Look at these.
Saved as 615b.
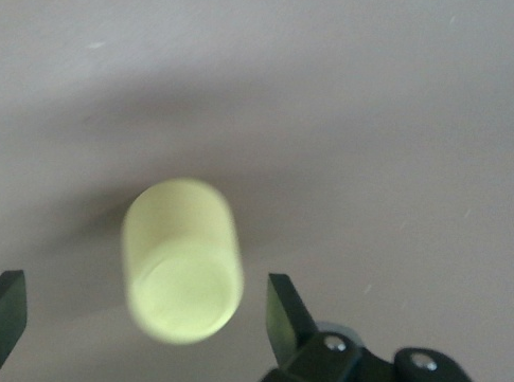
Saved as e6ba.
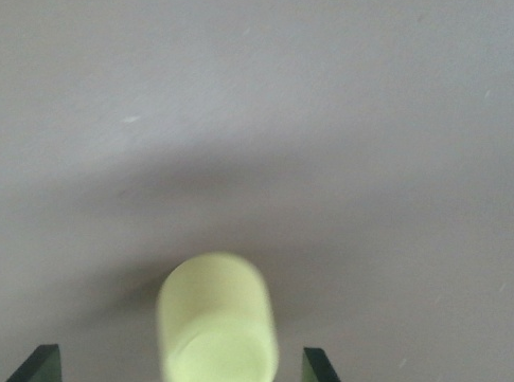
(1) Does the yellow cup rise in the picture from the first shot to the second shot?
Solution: no
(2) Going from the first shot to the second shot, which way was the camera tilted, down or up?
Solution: up
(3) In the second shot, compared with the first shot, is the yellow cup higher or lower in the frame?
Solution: lower
